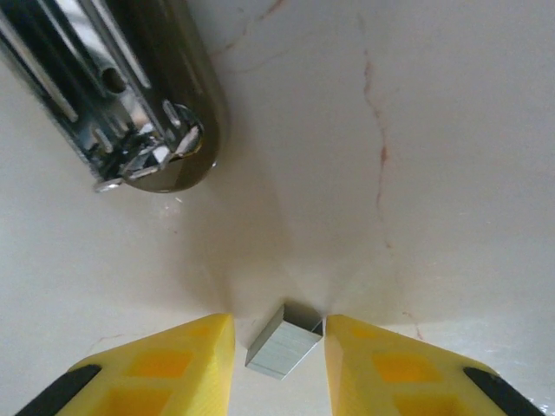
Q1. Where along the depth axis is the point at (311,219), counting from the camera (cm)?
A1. About 7.8 cm.

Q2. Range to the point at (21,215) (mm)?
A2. About 85 mm.

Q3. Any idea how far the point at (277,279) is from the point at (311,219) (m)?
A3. About 0.021 m.

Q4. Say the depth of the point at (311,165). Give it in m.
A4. About 0.071 m.

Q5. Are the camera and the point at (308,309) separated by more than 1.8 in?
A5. Yes.

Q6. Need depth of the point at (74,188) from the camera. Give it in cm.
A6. About 7.9 cm.

